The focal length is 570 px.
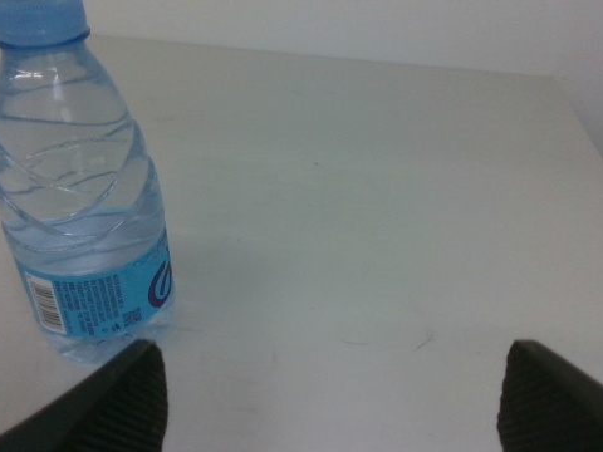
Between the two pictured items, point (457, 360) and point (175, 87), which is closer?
point (457, 360)

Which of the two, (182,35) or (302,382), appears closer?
(302,382)

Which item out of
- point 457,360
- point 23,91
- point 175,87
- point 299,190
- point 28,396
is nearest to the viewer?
point 23,91

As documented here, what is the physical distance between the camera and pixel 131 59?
568 millimetres

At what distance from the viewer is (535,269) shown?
1.165ft

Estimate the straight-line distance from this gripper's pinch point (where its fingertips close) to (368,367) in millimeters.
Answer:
176

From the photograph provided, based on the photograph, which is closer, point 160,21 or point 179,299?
point 179,299

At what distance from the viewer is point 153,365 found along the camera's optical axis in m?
0.11

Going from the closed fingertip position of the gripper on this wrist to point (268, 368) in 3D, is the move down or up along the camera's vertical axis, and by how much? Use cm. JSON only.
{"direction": "down", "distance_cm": 3.9}

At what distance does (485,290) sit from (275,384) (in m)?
0.14

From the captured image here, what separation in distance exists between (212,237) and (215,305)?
59 mm

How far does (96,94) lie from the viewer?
21.0 cm

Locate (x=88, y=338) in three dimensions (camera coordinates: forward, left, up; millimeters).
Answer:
(260, 97, -51)

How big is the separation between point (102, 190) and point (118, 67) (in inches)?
14.61

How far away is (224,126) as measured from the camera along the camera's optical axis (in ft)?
1.56

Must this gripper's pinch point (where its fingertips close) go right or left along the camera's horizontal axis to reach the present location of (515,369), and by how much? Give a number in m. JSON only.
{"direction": "right", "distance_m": 0.034}

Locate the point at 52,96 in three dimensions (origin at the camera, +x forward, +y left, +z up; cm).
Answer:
(20.1, 8.7, 4.5)

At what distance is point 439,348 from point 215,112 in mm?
293

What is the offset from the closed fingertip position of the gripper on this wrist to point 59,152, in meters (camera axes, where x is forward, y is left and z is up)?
(0.092, 0.096, 0.058)

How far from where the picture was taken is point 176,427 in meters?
0.26

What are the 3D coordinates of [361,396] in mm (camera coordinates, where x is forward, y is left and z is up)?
(274, -29, -82)

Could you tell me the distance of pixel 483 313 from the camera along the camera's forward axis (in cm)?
32.3

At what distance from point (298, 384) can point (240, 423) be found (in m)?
0.03

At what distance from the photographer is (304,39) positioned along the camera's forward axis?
0.60 m

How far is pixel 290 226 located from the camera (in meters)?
0.37

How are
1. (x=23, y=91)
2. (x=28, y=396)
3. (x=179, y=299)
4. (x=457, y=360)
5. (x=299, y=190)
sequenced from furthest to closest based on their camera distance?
(x=299, y=190) → (x=179, y=299) → (x=457, y=360) → (x=28, y=396) → (x=23, y=91)
